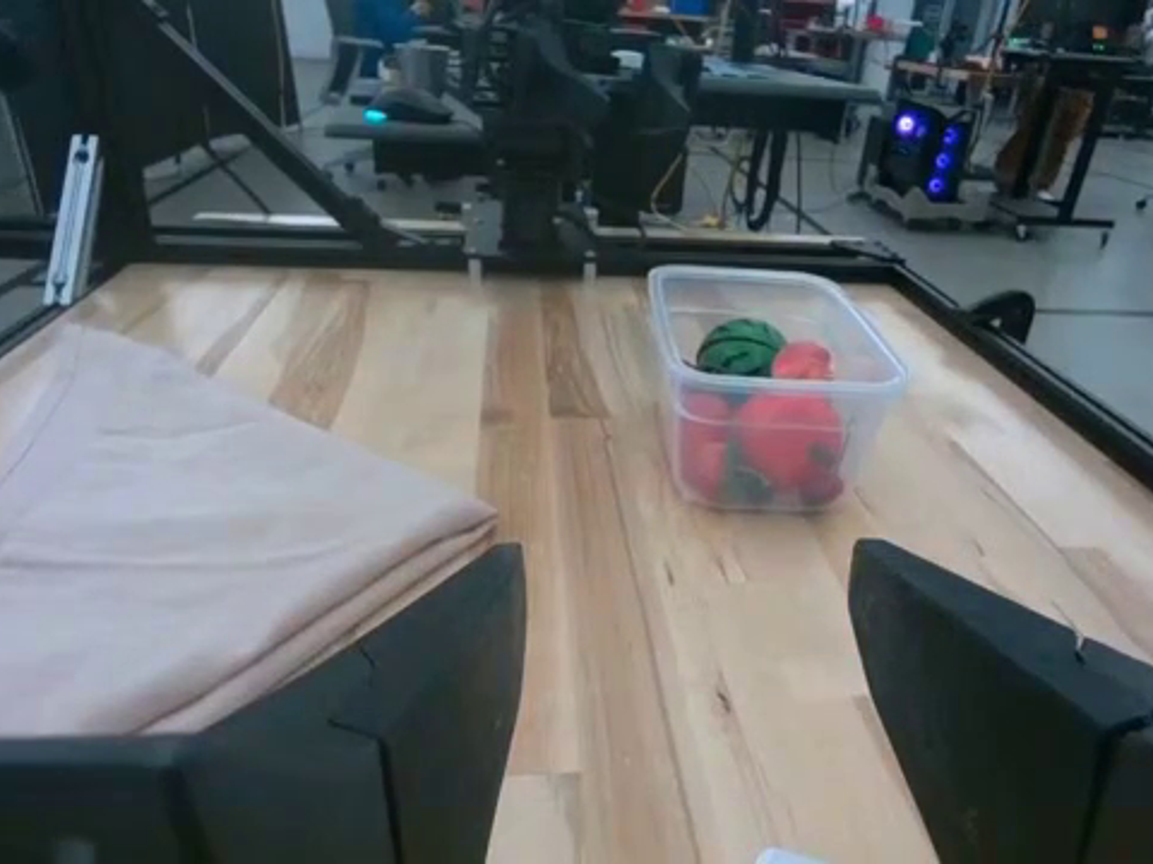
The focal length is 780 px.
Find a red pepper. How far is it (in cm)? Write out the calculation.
Location: (791, 435)
Opposite edges: (741, 441), (844, 441)
Apparent span = 844 - 741 = 103 px
Actual span: about 5.1 cm
Distance from the camera = focal length * actual span / apparent span = 780 * 5.1 / 103 = 38.6 cm
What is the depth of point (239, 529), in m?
0.362
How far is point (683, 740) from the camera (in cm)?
28.8
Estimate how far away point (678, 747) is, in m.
0.285
